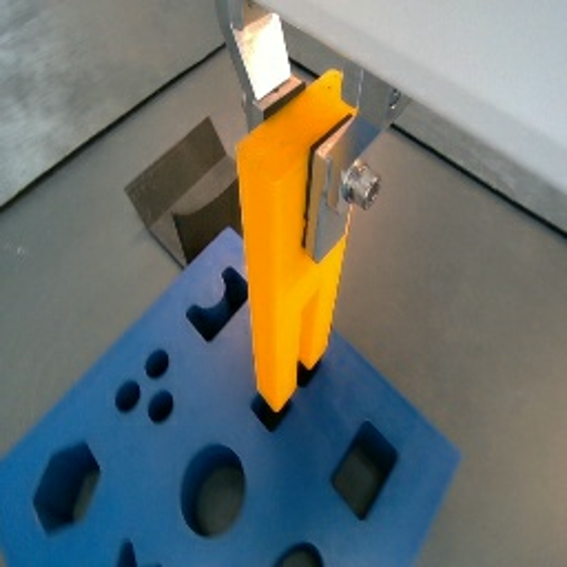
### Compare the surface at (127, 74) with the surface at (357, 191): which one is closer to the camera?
Pretty sure it's the surface at (357, 191).

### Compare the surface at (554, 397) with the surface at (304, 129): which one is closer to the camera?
Pretty sure it's the surface at (304, 129).

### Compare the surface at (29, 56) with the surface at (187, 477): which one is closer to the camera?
Pretty sure it's the surface at (187, 477).

